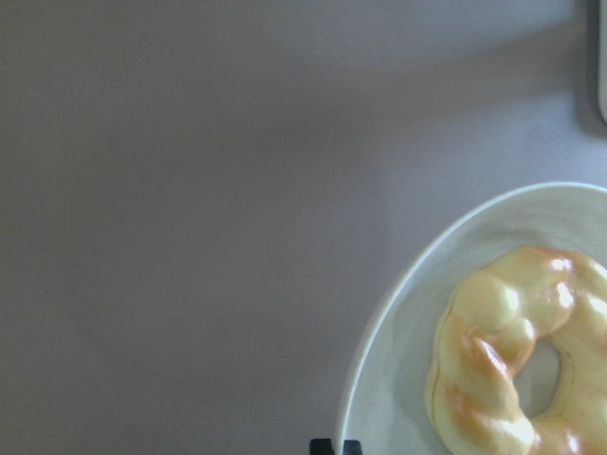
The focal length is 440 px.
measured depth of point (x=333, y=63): 284 mm
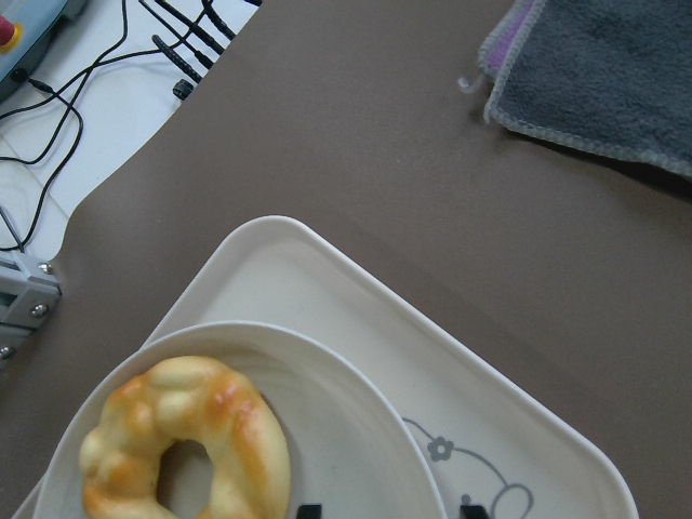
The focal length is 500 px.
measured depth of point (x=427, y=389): 219 mm
